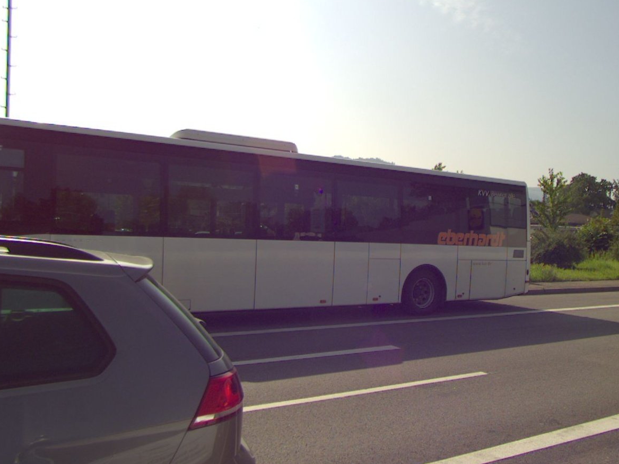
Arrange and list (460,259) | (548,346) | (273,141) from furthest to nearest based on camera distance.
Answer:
(460,259), (273,141), (548,346)

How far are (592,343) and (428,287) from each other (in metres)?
3.86

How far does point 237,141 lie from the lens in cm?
894

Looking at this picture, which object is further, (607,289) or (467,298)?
(607,289)

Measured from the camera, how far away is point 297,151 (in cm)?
941

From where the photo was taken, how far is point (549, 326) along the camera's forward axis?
29.5 feet

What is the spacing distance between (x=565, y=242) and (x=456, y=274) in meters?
13.7

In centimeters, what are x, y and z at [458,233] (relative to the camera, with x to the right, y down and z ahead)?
(326, 3, 1115)

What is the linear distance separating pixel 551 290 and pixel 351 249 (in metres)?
9.12

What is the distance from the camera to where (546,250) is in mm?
22664

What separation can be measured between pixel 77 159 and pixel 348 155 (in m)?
4.91

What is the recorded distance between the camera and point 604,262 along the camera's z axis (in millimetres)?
23353

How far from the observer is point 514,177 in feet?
39.5

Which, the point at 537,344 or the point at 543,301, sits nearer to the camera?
the point at 537,344

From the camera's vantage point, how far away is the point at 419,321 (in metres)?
9.37

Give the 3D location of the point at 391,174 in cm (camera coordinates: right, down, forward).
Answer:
(167, -110, 1040)

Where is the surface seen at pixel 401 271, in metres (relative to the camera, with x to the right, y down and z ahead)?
(1.88, 0.76, 10.44)

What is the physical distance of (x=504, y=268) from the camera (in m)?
11.8

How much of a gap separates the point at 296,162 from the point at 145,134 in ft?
8.41

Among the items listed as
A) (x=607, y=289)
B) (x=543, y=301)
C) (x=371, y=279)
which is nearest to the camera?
(x=371, y=279)

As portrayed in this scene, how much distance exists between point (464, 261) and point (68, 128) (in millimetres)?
7913

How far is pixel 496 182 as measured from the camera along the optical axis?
38.4 ft
